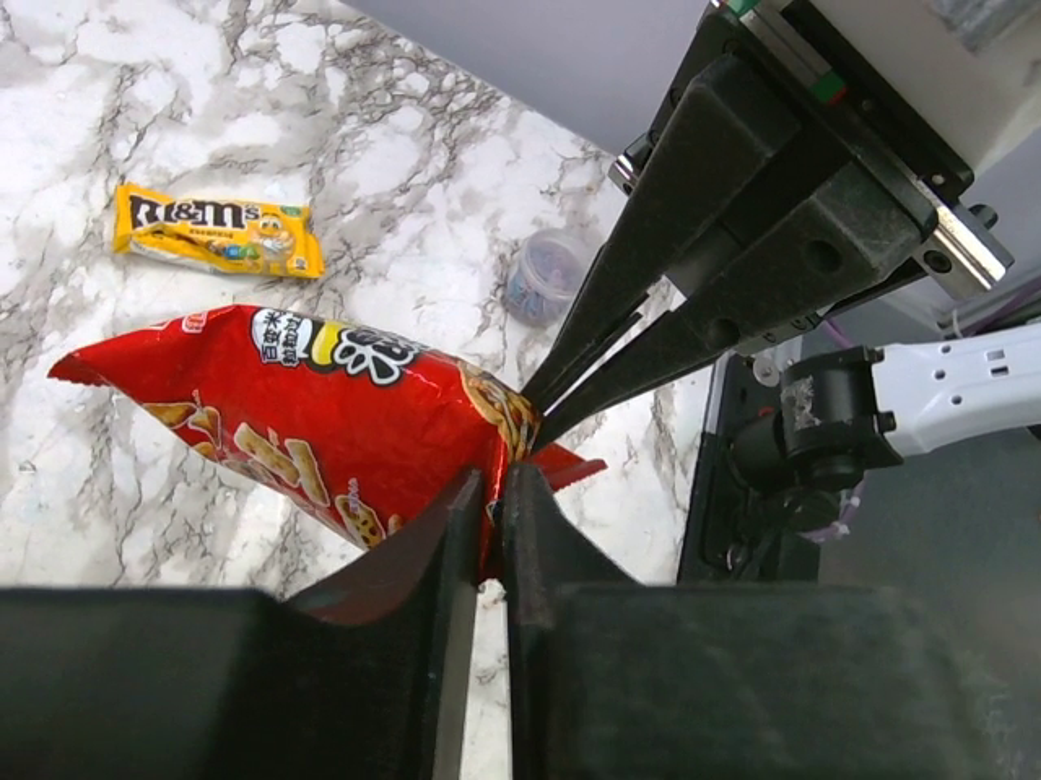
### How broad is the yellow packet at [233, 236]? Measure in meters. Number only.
0.049

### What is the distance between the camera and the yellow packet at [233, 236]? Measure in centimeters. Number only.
42.0

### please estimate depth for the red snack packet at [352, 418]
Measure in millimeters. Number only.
152

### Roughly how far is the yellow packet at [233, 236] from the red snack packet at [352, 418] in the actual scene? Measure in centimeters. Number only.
32.8

